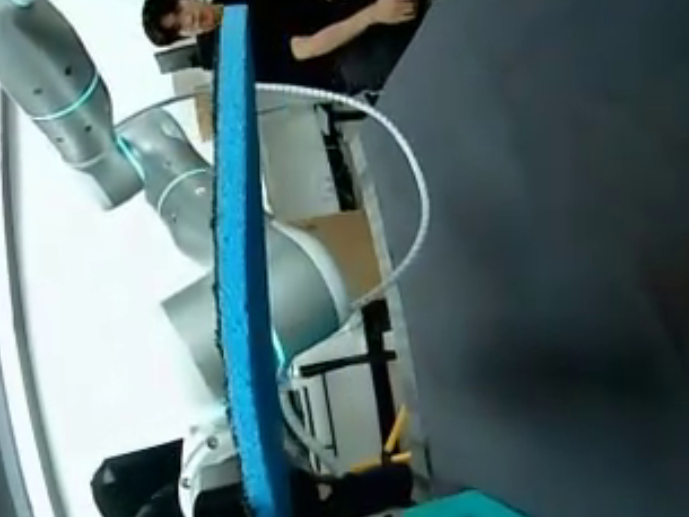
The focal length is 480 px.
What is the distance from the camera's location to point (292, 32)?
60.10 inches

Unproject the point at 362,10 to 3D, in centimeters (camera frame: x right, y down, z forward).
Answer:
(9.2, -75.4, 131.0)

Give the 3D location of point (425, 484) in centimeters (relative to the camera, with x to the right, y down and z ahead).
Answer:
(17.9, 43.6, 87.0)

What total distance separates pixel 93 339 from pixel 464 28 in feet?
10.08

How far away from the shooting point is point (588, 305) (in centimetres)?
43.1

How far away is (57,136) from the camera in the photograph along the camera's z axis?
44.1cm

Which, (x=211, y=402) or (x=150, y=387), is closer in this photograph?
(x=211, y=402)

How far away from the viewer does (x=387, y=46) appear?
1.36m

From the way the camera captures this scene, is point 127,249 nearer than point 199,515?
No

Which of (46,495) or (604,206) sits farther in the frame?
(46,495)

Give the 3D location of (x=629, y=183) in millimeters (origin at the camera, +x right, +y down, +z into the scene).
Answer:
(248, -76, 359)

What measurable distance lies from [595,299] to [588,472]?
18.0 centimetres

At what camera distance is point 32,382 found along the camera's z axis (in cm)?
271.8

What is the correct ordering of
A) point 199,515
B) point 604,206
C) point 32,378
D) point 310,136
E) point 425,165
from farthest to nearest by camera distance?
point 310,136 → point 32,378 → point 425,165 → point 604,206 → point 199,515

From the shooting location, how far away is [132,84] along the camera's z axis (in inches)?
127.97

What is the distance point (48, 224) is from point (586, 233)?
3426mm

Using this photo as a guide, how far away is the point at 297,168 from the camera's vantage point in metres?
3.37

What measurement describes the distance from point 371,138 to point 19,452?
2.82 metres

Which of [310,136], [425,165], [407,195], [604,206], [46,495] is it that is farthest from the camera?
[310,136]

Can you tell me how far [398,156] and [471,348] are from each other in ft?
1.14

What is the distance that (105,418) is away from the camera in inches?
109.75

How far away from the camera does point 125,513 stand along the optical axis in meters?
1.72

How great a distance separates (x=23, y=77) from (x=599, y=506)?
0.71m
